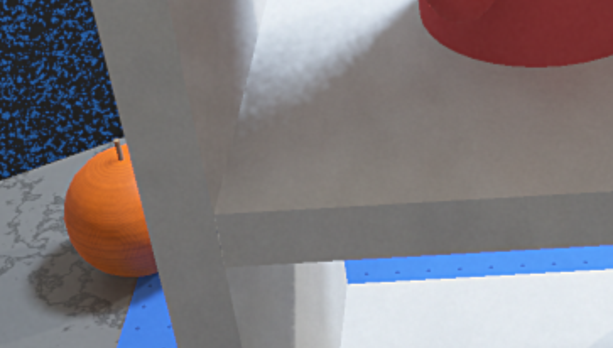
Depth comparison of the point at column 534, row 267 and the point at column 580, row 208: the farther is the point at column 534, row 267.
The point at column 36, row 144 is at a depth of 223.2 cm.
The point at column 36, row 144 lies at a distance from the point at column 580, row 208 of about 196.3 cm.
